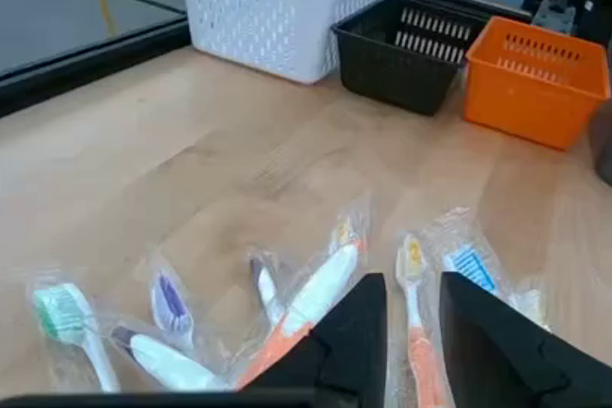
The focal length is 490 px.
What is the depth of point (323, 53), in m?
0.41
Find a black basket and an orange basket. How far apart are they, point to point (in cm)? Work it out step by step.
Black basket: at (423, 27), depth ~ 50.7 cm
Orange basket: at (539, 87), depth ~ 37.0 cm
Gap in the image plane ~ 12.0 cm
Depth gap = 50.7 - 37.0 = 13.7 cm
Straight-line distance = sqrt(gap in the image plane**2 + depth gap**2) = sqrt(12.0**2 + 13.7**2) = 18.2 cm
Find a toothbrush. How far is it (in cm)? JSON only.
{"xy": [63, 309], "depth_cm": 19.0}
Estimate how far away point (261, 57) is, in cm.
41.6
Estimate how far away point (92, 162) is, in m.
0.29
